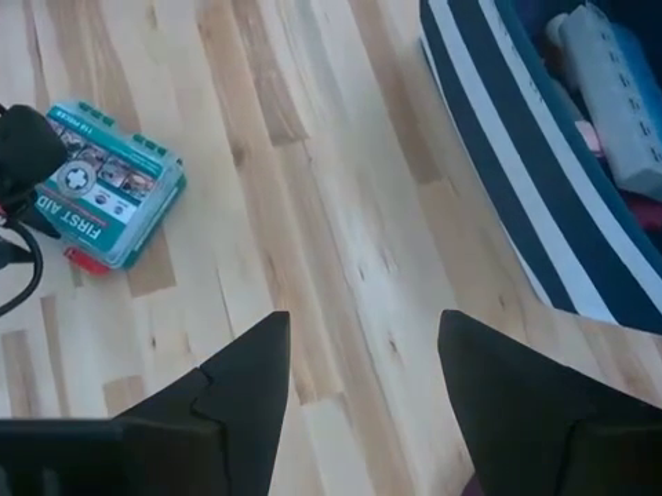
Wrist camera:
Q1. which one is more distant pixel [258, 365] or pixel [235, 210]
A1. pixel [235, 210]

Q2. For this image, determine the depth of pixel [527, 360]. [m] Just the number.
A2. 0.077

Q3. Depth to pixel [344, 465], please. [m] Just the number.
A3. 0.415

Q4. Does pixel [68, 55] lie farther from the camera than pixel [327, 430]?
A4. Yes

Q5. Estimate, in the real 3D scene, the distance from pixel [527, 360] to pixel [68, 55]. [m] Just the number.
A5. 0.588

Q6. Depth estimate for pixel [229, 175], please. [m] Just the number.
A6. 0.474

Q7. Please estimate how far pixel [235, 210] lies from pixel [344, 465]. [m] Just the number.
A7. 0.272

